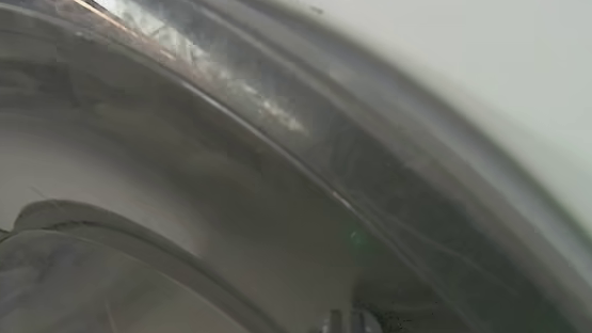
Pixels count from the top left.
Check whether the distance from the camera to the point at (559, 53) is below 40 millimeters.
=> no
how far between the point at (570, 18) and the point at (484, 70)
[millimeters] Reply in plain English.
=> Approximately 17 millimeters.
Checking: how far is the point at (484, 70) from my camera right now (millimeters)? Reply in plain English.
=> Maybe 99 millimeters.
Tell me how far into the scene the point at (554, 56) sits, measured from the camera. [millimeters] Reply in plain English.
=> Somewhere near 91 millimeters.
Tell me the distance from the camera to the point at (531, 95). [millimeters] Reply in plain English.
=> Approximately 95 millimeters.
